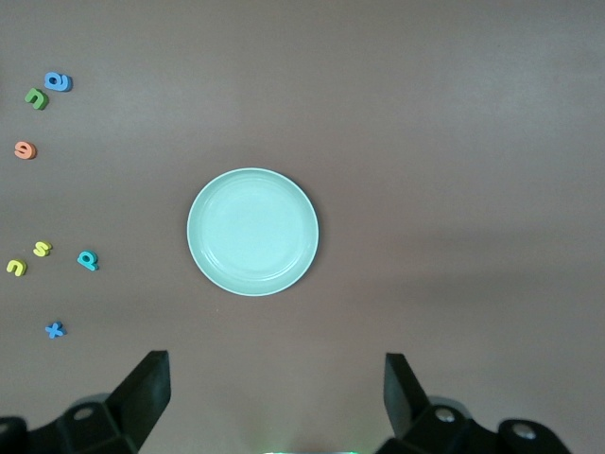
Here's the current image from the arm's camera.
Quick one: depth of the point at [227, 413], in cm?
64.9 centimetres.

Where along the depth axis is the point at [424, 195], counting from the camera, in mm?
564 millimetres.

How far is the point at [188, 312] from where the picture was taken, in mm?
611 millimetres.

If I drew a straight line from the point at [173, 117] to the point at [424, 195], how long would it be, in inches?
15.7 inches.

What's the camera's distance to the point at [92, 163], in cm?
56.3 centimetres.

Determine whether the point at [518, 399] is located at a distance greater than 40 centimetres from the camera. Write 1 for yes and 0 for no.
1

